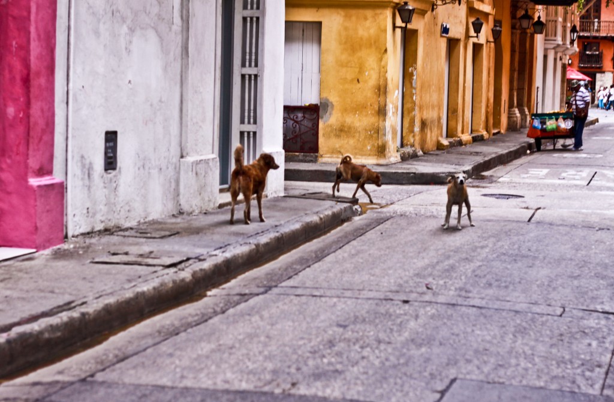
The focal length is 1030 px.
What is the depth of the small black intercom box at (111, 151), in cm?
1010.2
